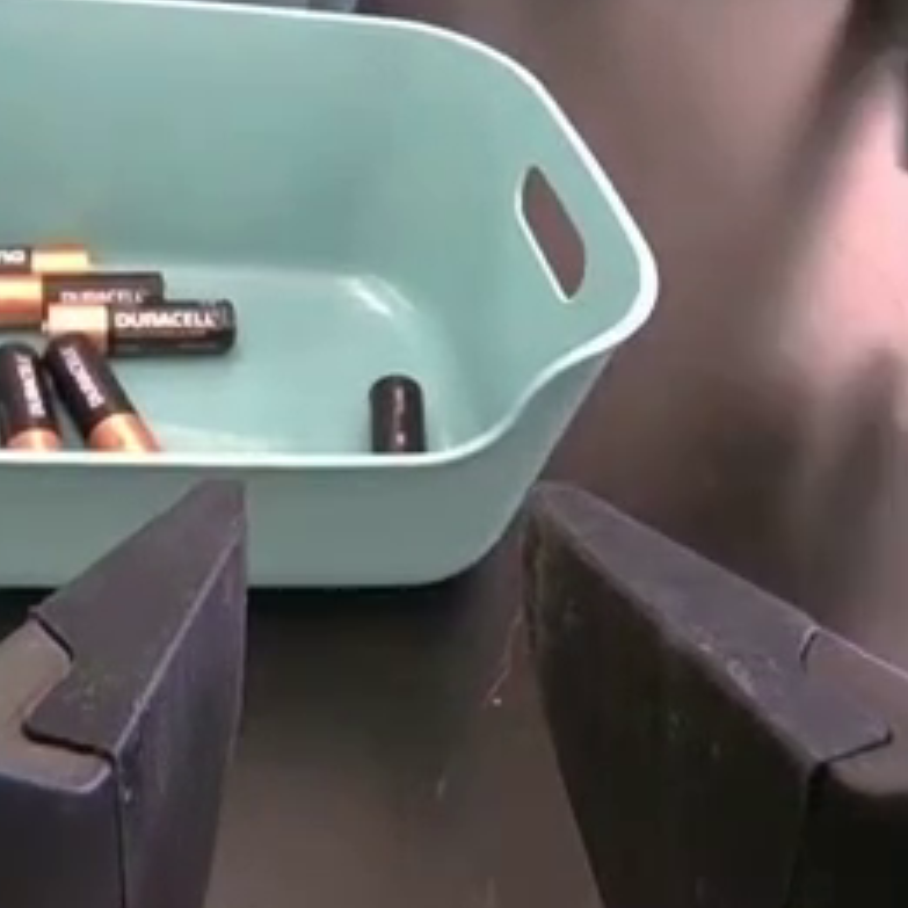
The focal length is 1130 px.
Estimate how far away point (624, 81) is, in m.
0.501
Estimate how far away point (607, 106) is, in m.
0.477
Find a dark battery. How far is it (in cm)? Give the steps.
Pixel: (182, 328)
Opposite edges: (46, 333), (234, 325)
Apparent size = sqrt((234 - 46)^2 + (333 - 325)^2) = 188 px
Actual size ≈ 5.2 cm
Depth = focal length * actual size / apparent size = 1130 * 5.2 / 188 = 31.3 cm
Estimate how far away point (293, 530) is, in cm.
24.4
